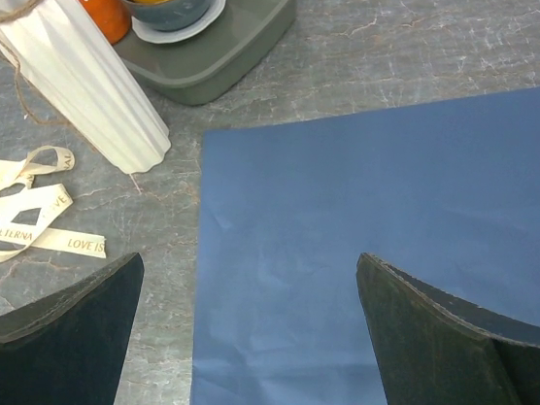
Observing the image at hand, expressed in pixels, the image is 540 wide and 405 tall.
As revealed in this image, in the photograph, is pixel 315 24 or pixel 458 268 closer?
pixel 458 268

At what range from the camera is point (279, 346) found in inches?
13.54

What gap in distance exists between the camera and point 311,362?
1.093 ft

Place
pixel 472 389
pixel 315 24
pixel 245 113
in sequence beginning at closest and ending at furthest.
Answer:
pixel 472 389, pixel 245 113, pixel 315 24

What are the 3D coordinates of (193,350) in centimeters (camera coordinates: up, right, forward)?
(-14.1, -7.3, 35.5)

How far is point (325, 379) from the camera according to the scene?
32.5 cm

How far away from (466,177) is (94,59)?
371 mm

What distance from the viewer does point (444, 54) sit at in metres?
0.460

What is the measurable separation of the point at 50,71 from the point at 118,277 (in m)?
0.270

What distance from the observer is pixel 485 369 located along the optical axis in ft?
0.229

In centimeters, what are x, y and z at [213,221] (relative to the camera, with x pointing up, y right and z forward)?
(-2.1, -6.3, 41.4)

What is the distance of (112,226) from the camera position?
435 millimetres

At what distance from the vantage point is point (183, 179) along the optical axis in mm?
448

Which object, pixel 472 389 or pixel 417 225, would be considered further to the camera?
pixel 417 225

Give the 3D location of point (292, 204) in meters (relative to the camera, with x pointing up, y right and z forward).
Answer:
(-0.002, 0.024, 0.407)

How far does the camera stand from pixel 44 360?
0.078m

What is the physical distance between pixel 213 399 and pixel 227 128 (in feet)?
0.985

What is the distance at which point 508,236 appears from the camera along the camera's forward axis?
1.157ft

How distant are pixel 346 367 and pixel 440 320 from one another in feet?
0.882

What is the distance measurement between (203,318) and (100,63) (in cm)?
25.7

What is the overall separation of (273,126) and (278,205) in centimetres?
10.6

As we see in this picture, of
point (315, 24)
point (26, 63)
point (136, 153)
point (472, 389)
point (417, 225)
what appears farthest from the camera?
point (315, 24)
